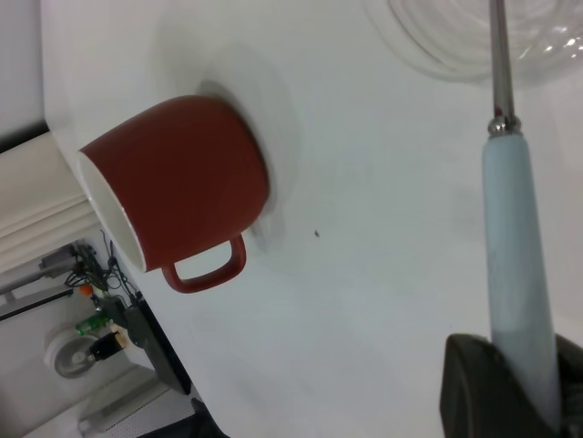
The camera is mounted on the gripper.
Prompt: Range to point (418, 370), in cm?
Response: 30.2cm

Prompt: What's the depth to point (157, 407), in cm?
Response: 291.4cm

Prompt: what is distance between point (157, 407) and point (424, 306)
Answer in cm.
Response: 289.7cm

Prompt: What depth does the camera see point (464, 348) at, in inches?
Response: 4.5in

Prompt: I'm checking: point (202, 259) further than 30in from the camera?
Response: no

